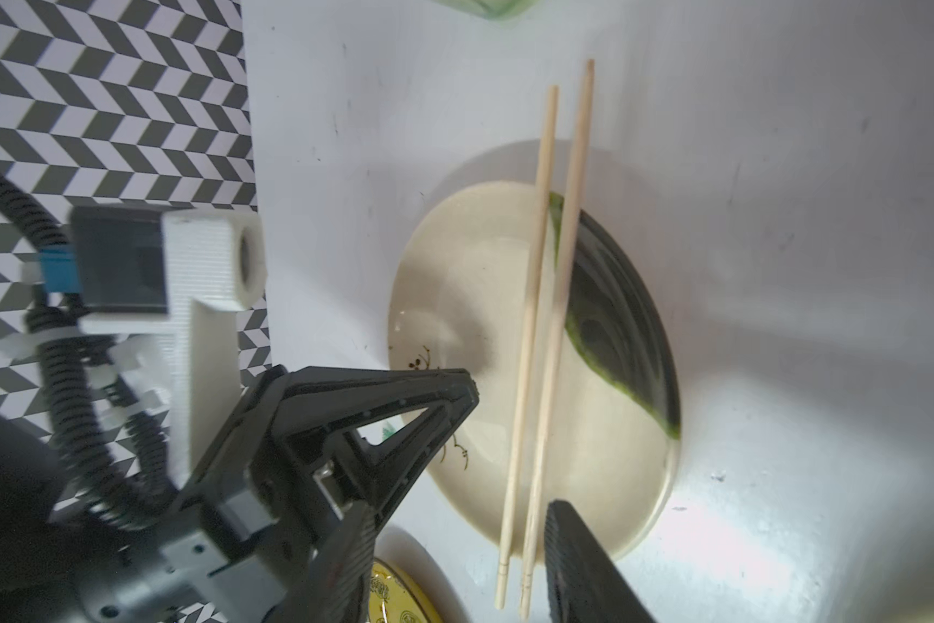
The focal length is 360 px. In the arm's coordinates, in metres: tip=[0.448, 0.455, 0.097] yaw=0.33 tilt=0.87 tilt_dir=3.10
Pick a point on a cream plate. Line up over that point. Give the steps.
Cream plate: at (461, 287)
Spot straight below the gripper: (580, 430)
Gap right in the picture ≈ -0.065 m
Gap up in the picture ≈ 0.045 m
Picture right, in the arm's axes = (cos(yaw), sin(yaw)) = (cos(0.33), sin(0.33)) = (0.946, 0.324)
Picture up, in the arm's axes = (-sin(yaw), cos(yaw)) = (-0.324, 0.946)
Move = gap right × picture right + gap up × picture up = -0.065 × (0.946, 0.324) + 0.045 × (-0.324, 0.946) = (-0.076, 0.022) m
New position = tip + move = (0.448, 0.455) + (-0.076, 0.022) = (0.372, 0.477) m
Length of the move = √((-0.076)² + 0.022²) = 0.079 m
Already lined up (within 0.02 m)? 0.079 ≥ 0.02, so no
